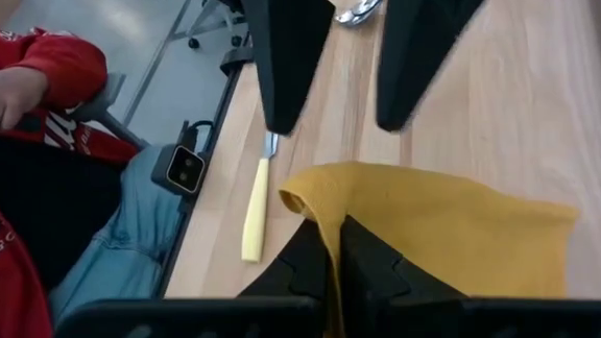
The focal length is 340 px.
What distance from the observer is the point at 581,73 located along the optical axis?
27.0 cm

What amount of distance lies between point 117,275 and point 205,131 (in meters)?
0.374

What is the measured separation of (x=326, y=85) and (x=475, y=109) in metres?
0.156

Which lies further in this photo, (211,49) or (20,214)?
(211,49)

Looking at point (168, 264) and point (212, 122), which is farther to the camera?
point (212, 122)

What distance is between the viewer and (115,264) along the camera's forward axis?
0.623m

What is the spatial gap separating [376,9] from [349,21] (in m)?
0.035

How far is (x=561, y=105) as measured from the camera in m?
0.265

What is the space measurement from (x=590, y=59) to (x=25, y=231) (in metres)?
0.788

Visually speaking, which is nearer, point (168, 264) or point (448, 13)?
point (448, 13)

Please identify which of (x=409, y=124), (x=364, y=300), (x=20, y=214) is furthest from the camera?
(x=20, y=214)

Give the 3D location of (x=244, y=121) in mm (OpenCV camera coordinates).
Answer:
(-68, -58, 412)

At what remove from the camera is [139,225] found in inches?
25.61

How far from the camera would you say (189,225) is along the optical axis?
1.216 ft

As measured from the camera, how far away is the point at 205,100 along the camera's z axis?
6.179ft

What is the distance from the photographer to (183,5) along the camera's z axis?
2588mm

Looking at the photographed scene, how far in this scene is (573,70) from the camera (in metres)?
0.274

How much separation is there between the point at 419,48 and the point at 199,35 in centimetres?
244.0

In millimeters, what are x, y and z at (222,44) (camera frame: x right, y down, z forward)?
(-479, -768, 2074)

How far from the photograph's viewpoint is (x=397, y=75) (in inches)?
3.46

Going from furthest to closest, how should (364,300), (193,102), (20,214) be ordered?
(193,102)
(20,214)
(364,300)

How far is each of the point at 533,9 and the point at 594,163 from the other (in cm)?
16.2

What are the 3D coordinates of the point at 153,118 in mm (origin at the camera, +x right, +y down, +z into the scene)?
(-891, -308, 2032)
